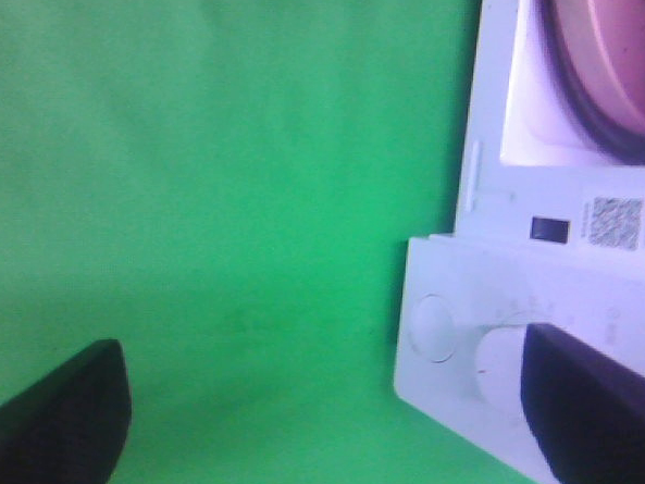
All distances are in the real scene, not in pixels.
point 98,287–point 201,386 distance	7.5 centimetres
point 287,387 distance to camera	30.8 centimetres
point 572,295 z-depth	22.5 centimetres
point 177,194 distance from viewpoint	25.5 centimetres
